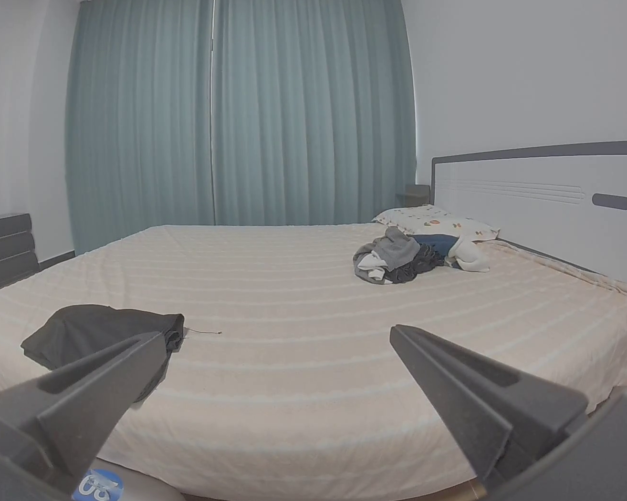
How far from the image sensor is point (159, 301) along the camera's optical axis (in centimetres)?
58.5

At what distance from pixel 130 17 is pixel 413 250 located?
2982 millimetres

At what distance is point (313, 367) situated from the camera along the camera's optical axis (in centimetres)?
43.2

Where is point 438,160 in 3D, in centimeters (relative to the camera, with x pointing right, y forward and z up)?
(89.1, 158.6, 59.2)

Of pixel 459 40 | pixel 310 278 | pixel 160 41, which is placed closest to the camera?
pixel 310 278

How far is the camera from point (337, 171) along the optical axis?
1927mm

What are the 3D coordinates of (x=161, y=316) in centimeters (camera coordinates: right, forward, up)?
(-32.3, 47.4, -15.4)

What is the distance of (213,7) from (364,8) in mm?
1334

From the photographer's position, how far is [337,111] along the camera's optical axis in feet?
5.841

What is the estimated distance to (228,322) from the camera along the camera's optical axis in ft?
1.776

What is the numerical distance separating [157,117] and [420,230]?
7.033 feet

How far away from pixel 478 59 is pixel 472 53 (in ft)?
0.238

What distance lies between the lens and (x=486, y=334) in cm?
49.3

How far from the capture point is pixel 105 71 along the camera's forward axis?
1.404m

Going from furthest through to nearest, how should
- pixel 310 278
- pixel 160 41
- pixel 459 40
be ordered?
pixel 160 41 → pixel 459 40 → pixel 310 278

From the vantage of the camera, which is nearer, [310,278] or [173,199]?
[310,278]

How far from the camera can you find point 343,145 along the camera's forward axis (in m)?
1.869

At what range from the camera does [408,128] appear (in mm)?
1876

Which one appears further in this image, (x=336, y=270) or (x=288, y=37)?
(x=288, y=37)

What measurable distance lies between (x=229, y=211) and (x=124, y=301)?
147.1 cm

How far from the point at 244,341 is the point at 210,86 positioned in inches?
78.65

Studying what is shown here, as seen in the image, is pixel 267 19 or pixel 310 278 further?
pixel 267 19

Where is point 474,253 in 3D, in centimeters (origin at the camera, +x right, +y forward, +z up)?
(56.7, 81.6, -2.7)
